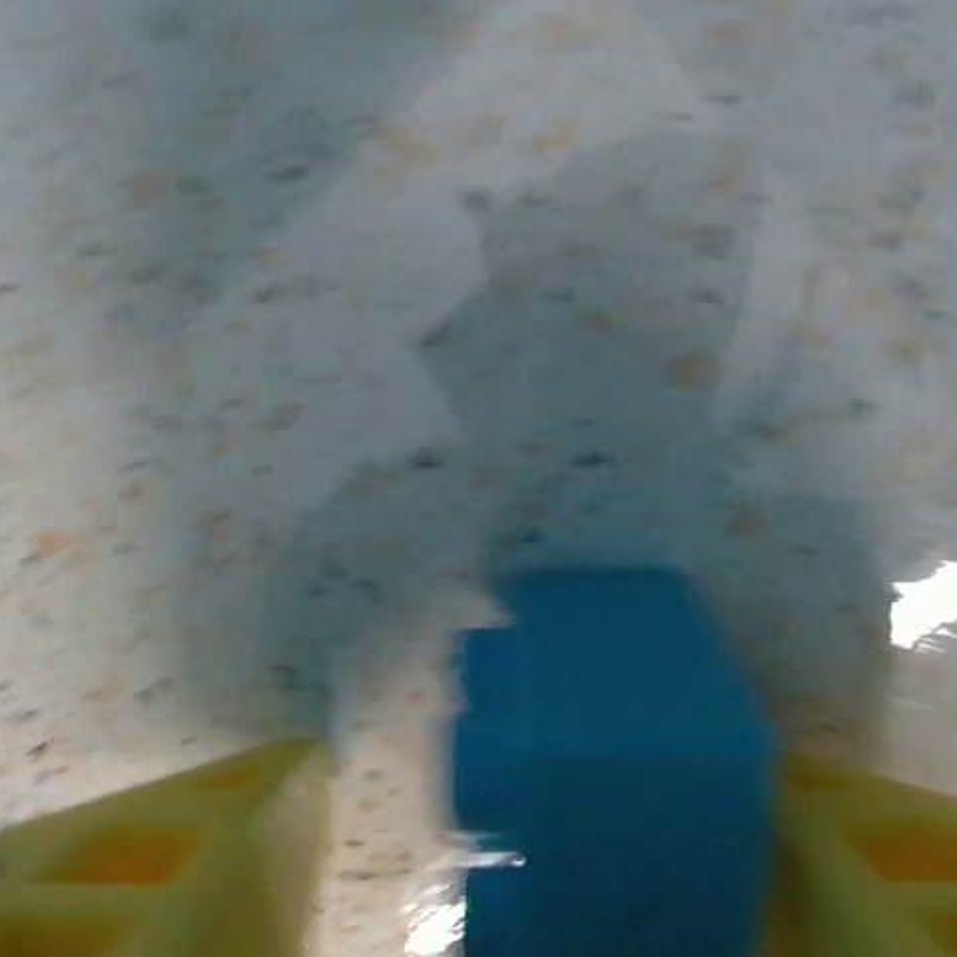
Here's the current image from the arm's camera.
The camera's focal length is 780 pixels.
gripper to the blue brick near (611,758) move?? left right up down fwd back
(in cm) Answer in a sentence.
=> To bring the fingertips to the blue brick near (611,758), the gripper must move 0.7 cm to the right, 2.7 cm up and 2.3 cm back.
